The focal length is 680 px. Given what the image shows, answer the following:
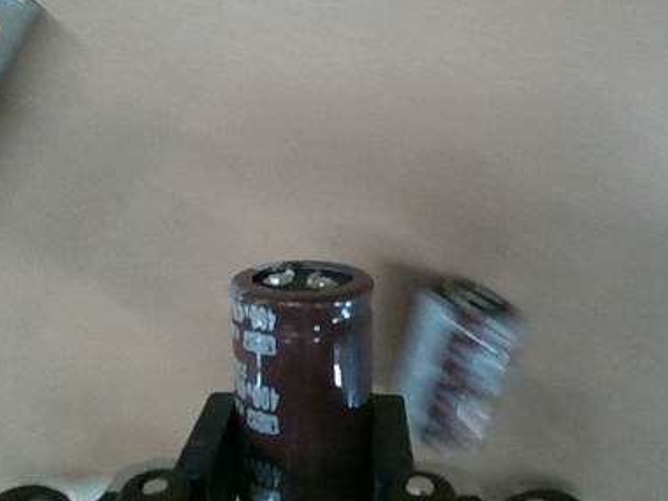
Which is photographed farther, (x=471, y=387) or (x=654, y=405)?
(x=654, y=405)

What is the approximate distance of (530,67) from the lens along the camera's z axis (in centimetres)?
20.5

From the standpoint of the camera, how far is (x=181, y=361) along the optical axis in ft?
0.801

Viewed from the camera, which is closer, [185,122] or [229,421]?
[229,421]

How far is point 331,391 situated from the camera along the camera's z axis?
0.449 feet

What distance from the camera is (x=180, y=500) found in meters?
0.117

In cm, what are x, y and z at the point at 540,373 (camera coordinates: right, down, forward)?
(7.2, 4.2, 23.8)

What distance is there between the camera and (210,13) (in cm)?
20.6

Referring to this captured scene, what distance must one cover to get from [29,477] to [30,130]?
0.132 m

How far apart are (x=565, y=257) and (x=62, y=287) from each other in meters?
0.171

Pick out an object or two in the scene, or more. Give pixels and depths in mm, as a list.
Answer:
- dark brown capacitor [299,412]: 137 mm

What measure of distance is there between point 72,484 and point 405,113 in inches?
7.29

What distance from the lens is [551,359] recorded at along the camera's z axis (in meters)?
0.236

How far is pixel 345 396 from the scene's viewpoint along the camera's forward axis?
13.9cm

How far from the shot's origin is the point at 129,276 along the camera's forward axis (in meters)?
0.235

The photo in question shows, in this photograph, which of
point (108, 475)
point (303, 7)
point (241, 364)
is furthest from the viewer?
point (108, 475)

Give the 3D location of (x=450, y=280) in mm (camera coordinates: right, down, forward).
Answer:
(39, 10, 229)

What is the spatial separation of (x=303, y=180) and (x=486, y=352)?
0.258 feet
